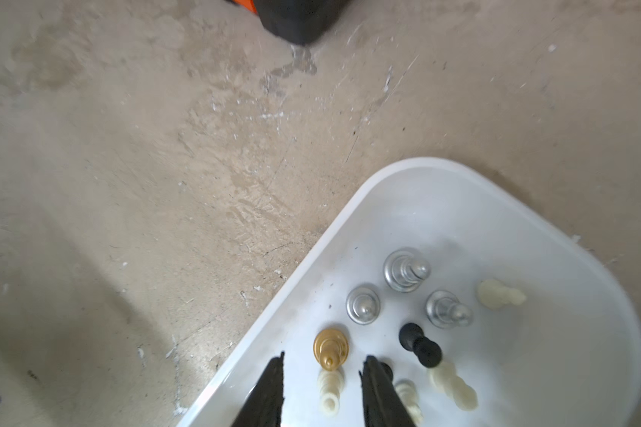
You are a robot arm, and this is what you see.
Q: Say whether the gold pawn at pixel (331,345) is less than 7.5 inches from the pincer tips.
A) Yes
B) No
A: A) Yes
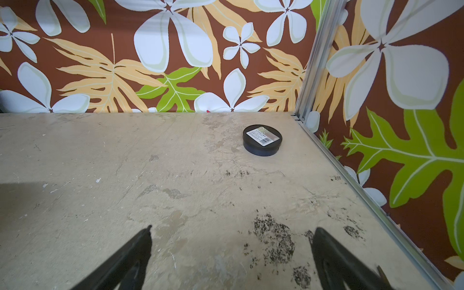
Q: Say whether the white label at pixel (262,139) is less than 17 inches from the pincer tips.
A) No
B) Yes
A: B) Yes
